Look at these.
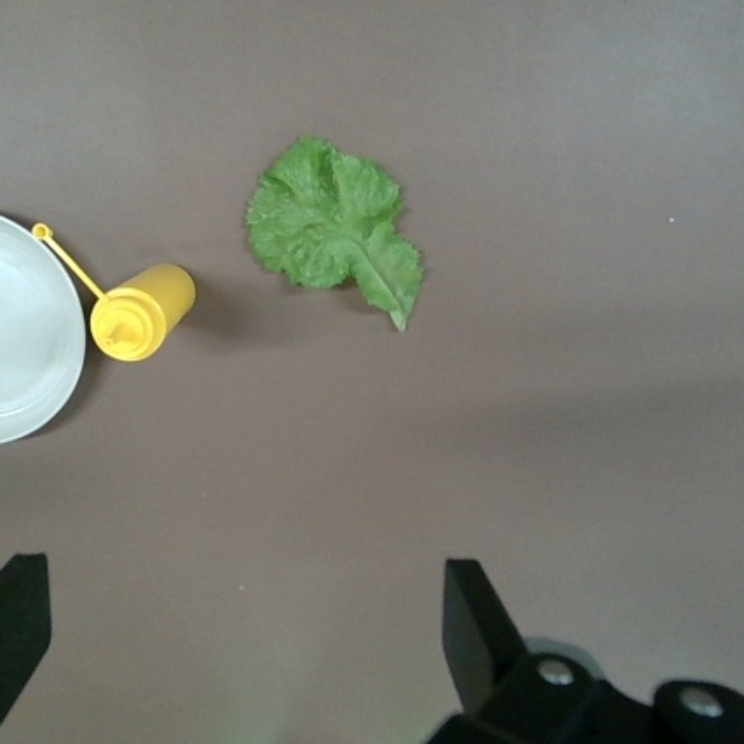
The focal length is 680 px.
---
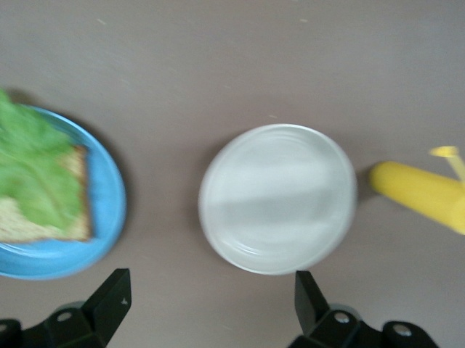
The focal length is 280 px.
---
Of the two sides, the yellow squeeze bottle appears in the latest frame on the right.
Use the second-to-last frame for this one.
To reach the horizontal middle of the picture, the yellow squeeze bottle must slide right.
